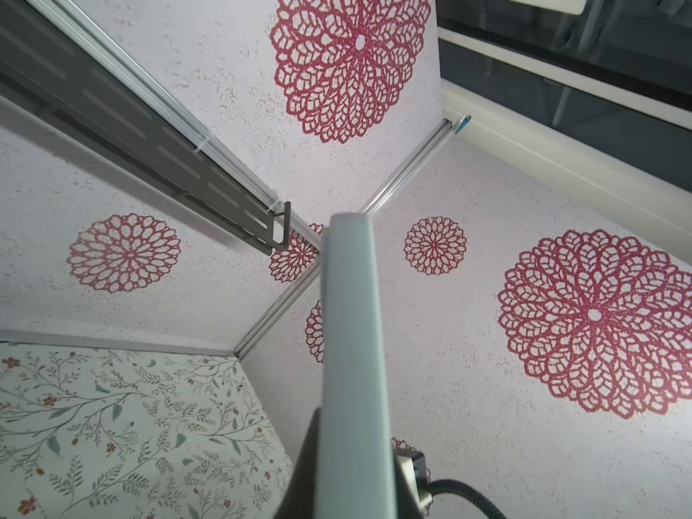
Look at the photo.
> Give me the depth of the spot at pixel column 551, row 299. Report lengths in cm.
The spot at pixel column 551, row 299 sits about 68.6cm away.
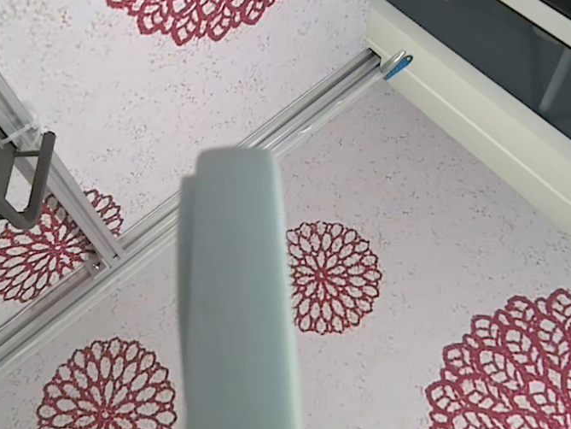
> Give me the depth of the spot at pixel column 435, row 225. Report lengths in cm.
The spot at pixel column 435, row 225 sits about 87.5cm away.
